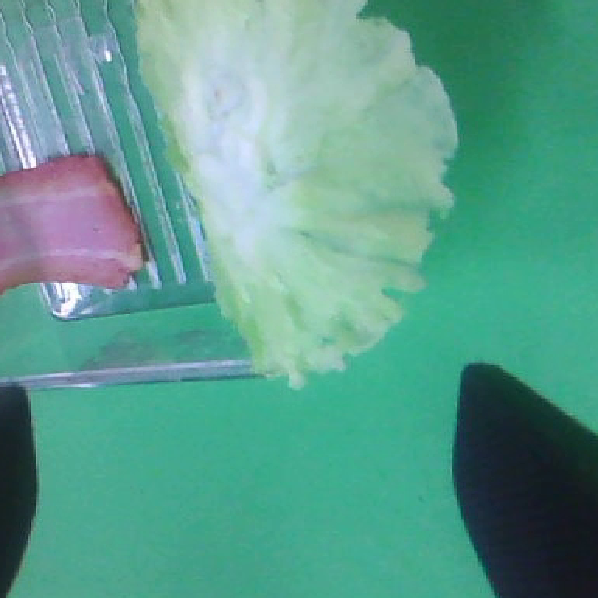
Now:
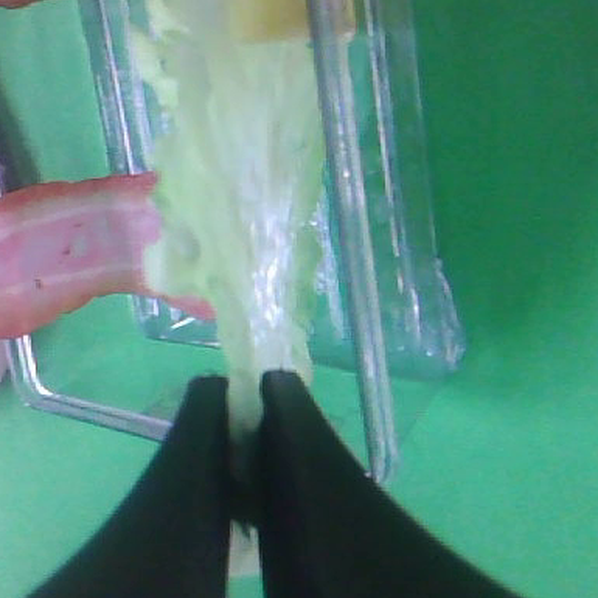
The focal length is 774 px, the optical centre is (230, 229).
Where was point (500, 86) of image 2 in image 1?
hidden
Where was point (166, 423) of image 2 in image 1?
[108, 370]
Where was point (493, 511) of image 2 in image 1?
[386, 390]
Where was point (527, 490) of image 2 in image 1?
[409, 363]
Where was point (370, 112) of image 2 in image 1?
hidden
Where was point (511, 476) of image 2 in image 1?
[396, 355]
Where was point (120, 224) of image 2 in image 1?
[23, 217]
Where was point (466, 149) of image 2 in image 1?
hidden
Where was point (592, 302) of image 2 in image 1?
hidden
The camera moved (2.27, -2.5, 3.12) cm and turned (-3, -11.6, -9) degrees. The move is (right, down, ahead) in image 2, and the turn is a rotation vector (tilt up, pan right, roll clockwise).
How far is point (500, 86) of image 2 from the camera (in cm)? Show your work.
Same point in image 1: hidden, so can't triangulate
Depth by eye ≈ 18.2 cm
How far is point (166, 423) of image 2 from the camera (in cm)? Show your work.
Same point in image 1: (108, 370)
Lens distortion: small
Corrected for the turn = (108, 370) rotated by (3, 11.6, 9) degrees = (249, 319)
Shift in y = 319 - 423 = -104 px
Pixels from centre = 319 - 229 = 90 px
Depth = (focal length * move down - pixels from centre * move ahead) / shift = (774 * (-2.5) - 90 * 3.12) / (-104) = (-1935 - 280.8) / (-104) = -2215.8 / (-104) = 21.3 cm
